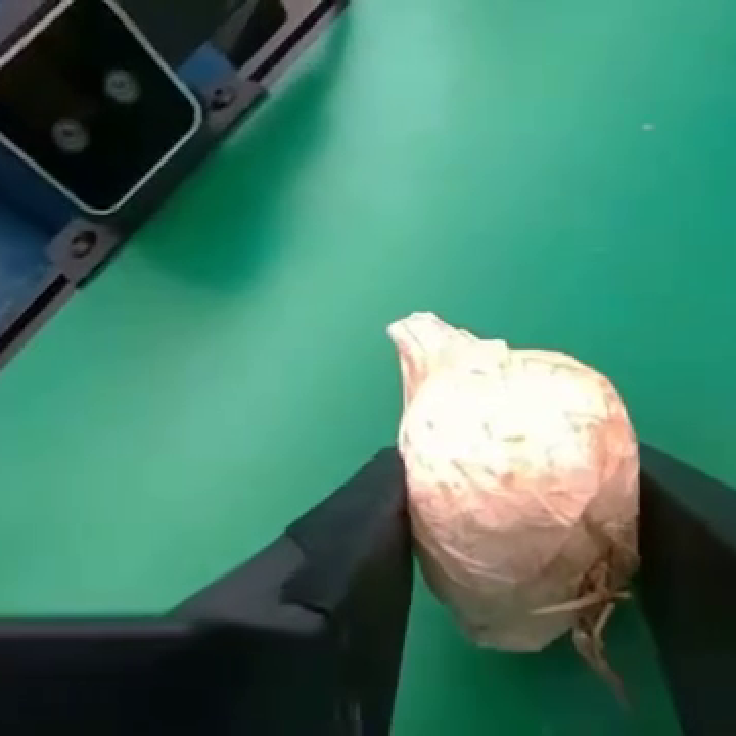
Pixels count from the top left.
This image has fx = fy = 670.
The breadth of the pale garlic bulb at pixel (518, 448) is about 31 millimeters.
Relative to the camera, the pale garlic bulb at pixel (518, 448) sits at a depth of 86 millimeters.
